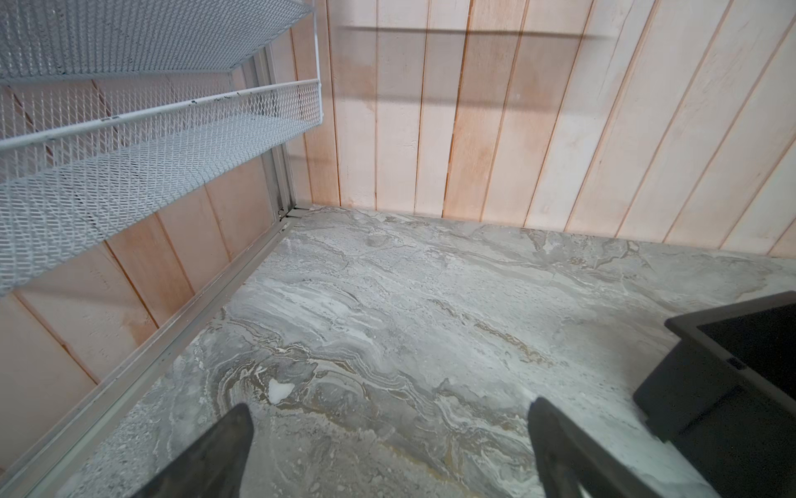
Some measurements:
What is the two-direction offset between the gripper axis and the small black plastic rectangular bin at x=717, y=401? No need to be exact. Right by 20 centimetres and down by 6 centimetres.
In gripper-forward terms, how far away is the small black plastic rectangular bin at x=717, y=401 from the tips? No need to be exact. About 5 centimetres.
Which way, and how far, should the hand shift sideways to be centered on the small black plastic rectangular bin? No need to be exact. Right by 20 centimetres.
